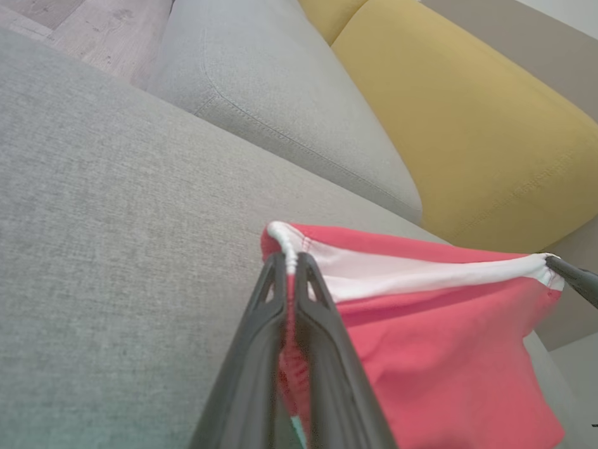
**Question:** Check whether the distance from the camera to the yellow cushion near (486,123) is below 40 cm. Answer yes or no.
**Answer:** No

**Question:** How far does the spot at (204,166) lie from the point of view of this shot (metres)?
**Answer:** Approximately 0.209 m.

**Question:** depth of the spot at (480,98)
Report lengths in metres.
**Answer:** 0.742 m, roughly.

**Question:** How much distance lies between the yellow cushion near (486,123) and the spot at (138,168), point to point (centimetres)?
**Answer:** I'd say 76.9 cm.

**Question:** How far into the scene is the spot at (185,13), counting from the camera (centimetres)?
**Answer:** Estimated at 65.3 cm.

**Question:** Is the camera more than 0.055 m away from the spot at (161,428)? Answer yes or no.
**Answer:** Yes

